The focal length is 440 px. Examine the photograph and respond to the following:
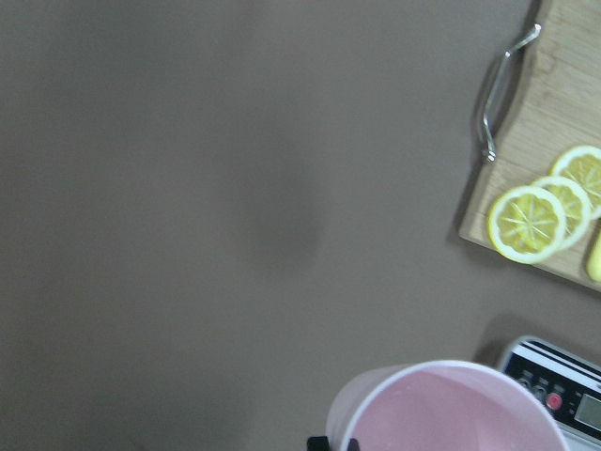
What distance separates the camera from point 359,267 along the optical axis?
32.8cm

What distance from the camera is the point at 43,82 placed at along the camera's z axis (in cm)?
29.5

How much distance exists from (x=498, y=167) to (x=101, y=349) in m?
0.31

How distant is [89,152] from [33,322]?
121mm

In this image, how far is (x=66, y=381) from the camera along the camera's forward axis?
29.8 cm

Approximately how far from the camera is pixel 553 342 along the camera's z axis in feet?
1.16

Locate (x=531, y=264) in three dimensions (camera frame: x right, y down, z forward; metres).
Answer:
(0.182, 0.029, 0.345)

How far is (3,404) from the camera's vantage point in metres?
0.29

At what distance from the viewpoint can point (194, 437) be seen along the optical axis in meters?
0.31

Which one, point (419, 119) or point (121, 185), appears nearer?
point (121, 185)

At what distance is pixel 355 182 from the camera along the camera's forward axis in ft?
1.07

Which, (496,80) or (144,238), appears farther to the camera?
(496,80)

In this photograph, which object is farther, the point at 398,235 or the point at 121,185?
the point at 398,235

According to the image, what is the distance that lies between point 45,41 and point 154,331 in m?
0.21

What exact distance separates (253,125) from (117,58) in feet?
0.34

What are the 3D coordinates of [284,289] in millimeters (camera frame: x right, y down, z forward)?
(-12, 45, 320)

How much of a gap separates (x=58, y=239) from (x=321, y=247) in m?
0.18

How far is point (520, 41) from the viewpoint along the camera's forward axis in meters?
0.34

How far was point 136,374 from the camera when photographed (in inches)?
12.01

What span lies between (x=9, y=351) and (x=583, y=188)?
42.9cm

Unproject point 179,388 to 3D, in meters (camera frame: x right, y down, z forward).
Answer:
(-0.086, 0.114, 0.309)
